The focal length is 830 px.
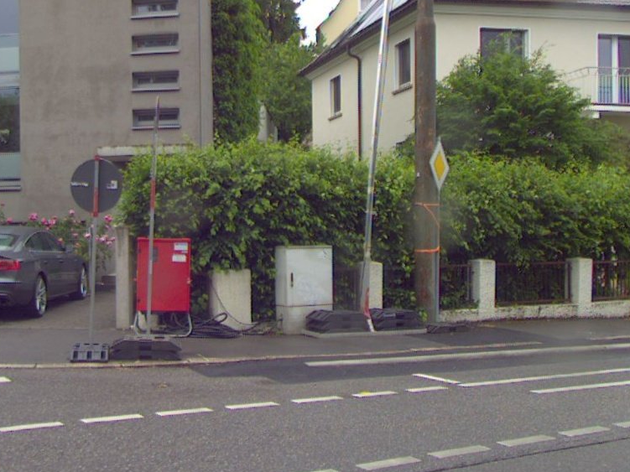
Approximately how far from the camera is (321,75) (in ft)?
108

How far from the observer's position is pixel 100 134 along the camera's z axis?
18.6 metres

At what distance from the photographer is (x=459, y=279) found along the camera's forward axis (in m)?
14.7

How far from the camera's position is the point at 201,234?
11938mm

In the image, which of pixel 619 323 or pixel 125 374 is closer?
pixel 125 374

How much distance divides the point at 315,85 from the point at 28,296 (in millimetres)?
22795

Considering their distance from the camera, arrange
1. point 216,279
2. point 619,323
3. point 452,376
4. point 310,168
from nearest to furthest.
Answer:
point 452,376 < point 216,279 < point 310,168 < point 619,323

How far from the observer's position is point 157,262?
10.9 metres

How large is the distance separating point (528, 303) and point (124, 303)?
7372mm

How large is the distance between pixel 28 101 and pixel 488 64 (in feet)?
36.9

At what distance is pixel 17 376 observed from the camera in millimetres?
7843

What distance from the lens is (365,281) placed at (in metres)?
13.1

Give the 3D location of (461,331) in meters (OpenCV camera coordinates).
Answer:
(2.07, 1.34, 12.53)

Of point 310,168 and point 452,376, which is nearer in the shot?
point 452,376

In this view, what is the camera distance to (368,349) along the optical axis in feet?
33.7

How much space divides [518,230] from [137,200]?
7139mm

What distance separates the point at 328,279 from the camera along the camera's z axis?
13.0 metres

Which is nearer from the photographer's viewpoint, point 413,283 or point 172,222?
point 172,222

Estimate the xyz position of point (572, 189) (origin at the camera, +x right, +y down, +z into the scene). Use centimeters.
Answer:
(453, -81, 1577)

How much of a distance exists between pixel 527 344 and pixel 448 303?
2682mm

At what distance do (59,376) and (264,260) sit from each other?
6.11 meters

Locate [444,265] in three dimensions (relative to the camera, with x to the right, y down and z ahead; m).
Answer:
(2.11, 0.47, 14.40)

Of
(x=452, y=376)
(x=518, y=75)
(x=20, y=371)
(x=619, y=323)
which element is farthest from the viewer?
(x=518, y=75)
